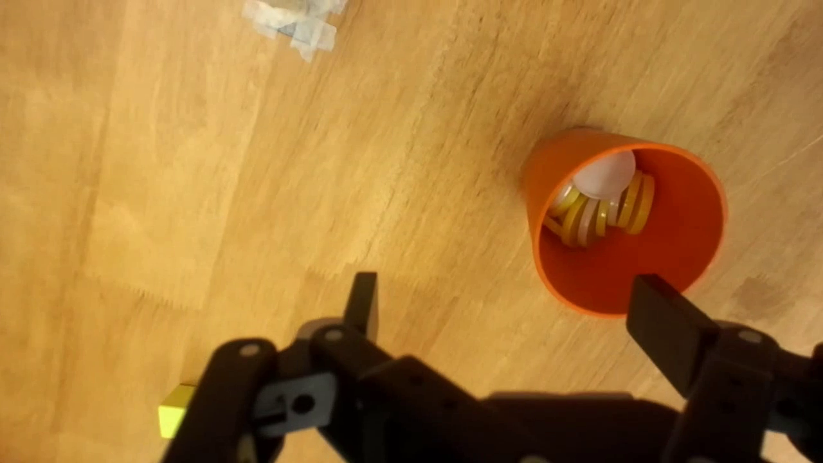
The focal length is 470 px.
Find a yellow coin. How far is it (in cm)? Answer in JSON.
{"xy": [638, 219], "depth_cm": 22.6}
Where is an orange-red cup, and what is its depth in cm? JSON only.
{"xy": [587, 275], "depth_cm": 22.9}
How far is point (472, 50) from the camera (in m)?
0.24
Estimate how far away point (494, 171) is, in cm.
27.0
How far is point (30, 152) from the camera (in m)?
0.28
